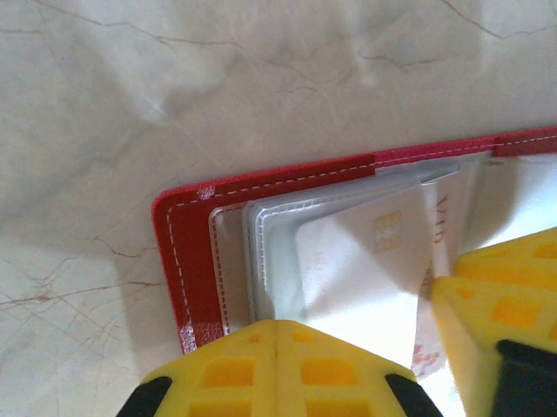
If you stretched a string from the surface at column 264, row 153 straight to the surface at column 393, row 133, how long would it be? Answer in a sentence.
The 3D distance between the surface at column 264, row 153 and the surface at column 393, row 133 comes to 3.7cm.
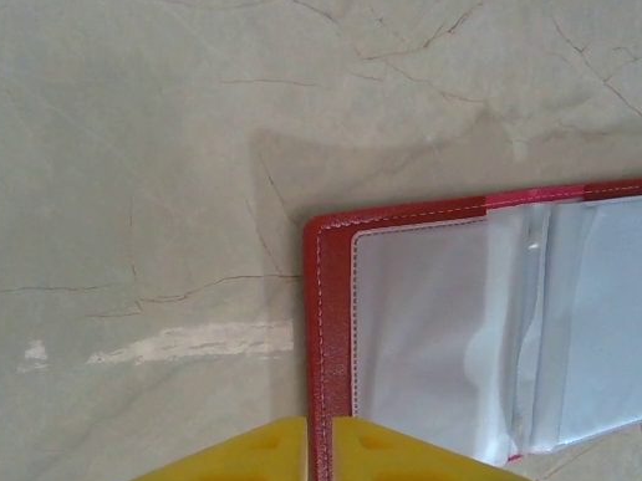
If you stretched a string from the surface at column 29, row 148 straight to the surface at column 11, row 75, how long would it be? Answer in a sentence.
The 3D distance between the surface at column 29, row 148 and the surface at column 11, row 75 comes to 1.5cm.
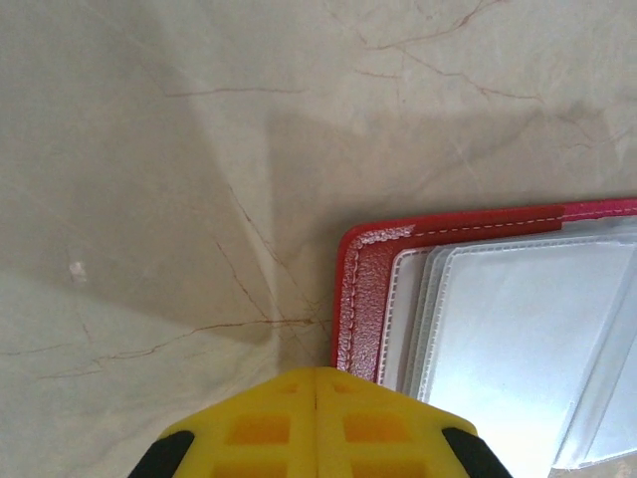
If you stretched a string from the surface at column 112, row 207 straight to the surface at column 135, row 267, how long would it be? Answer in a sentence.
The 3D distance between the surface at column 112, row 207 and the surface at column 135, row 267 comes to 1.3cm.
